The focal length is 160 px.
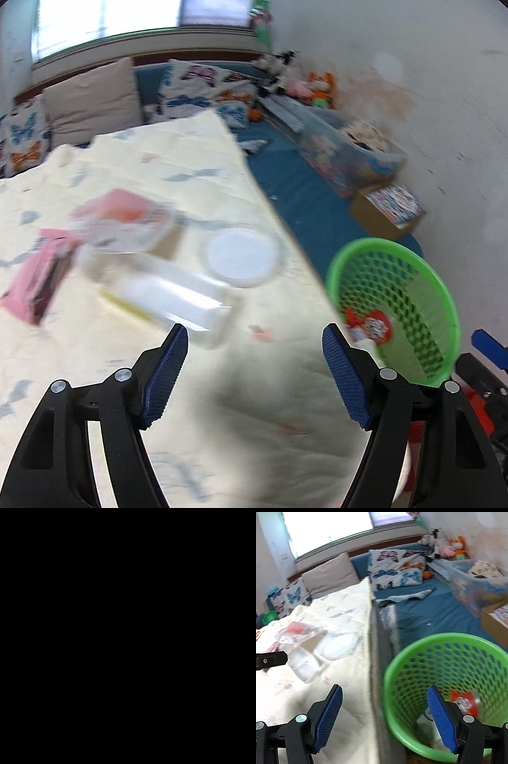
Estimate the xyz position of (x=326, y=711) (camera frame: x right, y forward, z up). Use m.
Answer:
(-0.033, 0.081, -0.043)

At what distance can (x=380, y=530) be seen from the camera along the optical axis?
1.925m

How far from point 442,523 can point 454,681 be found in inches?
63.29

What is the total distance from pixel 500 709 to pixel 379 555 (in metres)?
1.603

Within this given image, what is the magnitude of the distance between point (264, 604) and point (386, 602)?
6.049 feet

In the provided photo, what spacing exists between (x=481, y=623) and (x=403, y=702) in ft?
2.060

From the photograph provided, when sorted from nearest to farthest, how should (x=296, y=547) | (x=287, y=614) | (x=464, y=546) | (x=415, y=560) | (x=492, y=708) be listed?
1. (x=492, y=708)
2. (x=464, y=546)
3. (x=415, y=560)
4. (x=287, y=614)
5. (x=296, y=547)

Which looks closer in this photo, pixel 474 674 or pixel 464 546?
pixel 474 674

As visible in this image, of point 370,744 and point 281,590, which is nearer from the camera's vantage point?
point 370,744

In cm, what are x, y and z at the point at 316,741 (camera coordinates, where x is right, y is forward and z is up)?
(-3.3, 5.9, -5.0)

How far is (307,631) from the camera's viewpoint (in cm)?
37.3

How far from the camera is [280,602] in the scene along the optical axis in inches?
63.05

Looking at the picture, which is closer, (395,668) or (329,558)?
(395,668)

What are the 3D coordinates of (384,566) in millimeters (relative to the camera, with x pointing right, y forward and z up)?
(19, 1459, 724)

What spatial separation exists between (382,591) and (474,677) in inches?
48.74

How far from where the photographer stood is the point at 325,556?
210.9cm

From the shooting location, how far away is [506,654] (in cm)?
24.1

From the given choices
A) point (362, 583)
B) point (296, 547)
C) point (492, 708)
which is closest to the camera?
point (492, 708)

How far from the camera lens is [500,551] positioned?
624 millimetres

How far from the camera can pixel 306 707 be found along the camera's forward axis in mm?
235

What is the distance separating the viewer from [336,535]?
2.005 metres

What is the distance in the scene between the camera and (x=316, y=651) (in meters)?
0.362

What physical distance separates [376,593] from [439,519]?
3.593ft
